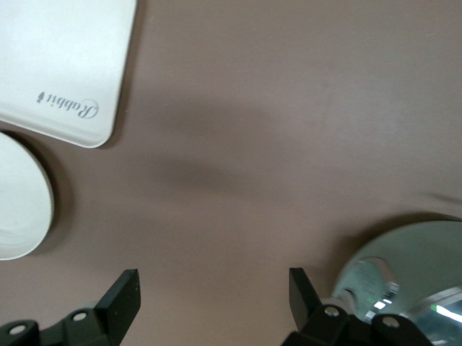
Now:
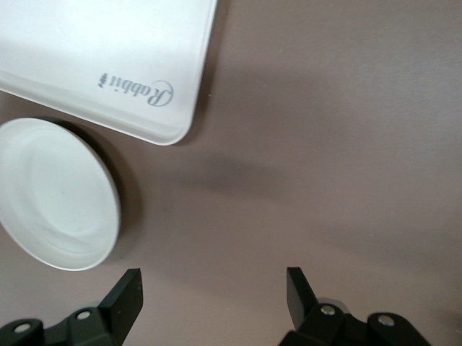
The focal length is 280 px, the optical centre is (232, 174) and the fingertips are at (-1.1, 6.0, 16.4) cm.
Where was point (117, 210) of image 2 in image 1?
[50, 205]
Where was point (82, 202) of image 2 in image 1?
[19, 200]
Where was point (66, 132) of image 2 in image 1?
[8, 138]
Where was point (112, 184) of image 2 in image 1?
[47, 182]
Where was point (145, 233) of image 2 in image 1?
[75, 223]
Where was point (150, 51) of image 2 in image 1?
[80, 77]
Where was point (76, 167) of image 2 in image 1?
[14, 168]
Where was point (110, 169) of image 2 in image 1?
[46, 169]
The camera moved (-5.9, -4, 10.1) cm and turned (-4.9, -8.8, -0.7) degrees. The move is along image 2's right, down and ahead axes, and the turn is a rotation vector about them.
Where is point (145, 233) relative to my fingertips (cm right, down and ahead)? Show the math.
Match in image 1: (75, 223)
Lens distortion: small
Without the rotation = (75, 223) rotated by (4.9, 8.8, 0.7) degrees = (128, 195)
Disparity in y = 195 - 233 = -38 px
Pixels from centre = 195 - 174 = 21 px
Depth = (focal length * move down - pixels from centre * move ahead) / disparity = (280 * (-4) - 21 * 10.1) / (-38) = (-1120 - 212.1) / (-38) = -1332.1 / (-38) = 35.1 cm
Right of the camera = (x - centre x) * depth / focal length = (145 - 232) * 35.1 / 280 = -10.9 cm
Down from the camera = (y - centre y) * depth / focal length = (233 - 174) * 35.1 / 280 = 7.4 cm
Offset = (right, down, depth) - fingertips = (-10.9, 7.4, 35.1) - (-1.1, 6.0, 16.4) = (-9.8, 1.4, 18.7) cm
Between the fingers? no
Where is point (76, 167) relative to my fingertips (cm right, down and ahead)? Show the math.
Match in image 1: (14, 168)
Lens distortion: small
Without the rotation = (14, 168) rotated by (4.9, 8.8, 0.7) degrees = (75, 143)
Disparity in y = 143 - 167 = -24 px
Pixels from centre = 143 - 174 = -31 px
Depth = (focal length * move down - pixels from centre * move ahead) / disparity = (280 * (-4) - (-31) * 10.1) / (-24) = (-1120 - (-313.1)) / (-24) = -806.9 / (-24) = 33.6 cm
Right of the camera: about -18.9 cm
Down from the camera: about -0.8 cm
Offset = (right, down, depth) - fingertips = (-18.9, -0.8, 33.6) - (-1.1, 6.0, 16.4) = (-17.8, -6.8, 17.2) cm
Between the fingers? no
